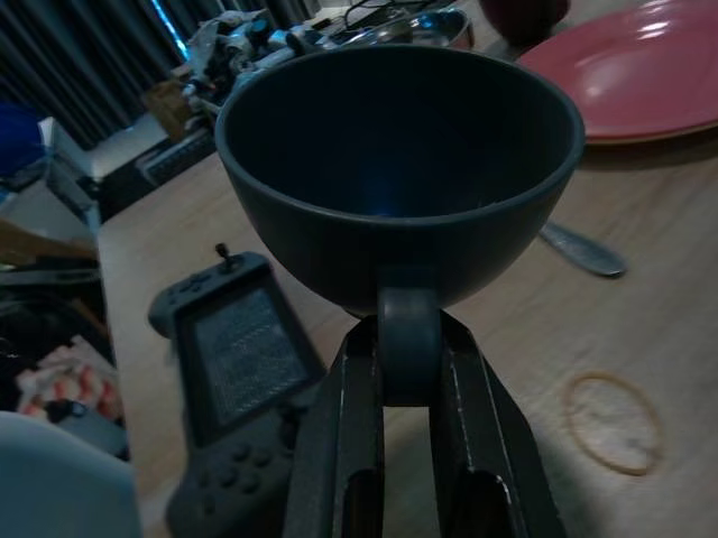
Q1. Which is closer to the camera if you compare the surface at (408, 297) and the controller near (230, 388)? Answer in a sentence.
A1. In this photo, of the surface at (408, 297) and the controller near (230, 388), the one closer to the camera is the surface at (408, 297).

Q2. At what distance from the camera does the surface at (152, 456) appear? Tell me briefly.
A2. The depth of the surface at (152, 456) is 26.8 cm.

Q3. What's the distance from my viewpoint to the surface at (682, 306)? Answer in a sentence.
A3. The distance from the camera to the surface at (682, 306) is 21.7 cm.

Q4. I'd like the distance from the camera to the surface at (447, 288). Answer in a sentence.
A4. The estimated depth of the surface at (447, 288) from the camera is 9.9 cm.

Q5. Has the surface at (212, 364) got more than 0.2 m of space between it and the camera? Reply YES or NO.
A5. YES

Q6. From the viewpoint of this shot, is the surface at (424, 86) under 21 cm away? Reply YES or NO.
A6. YES

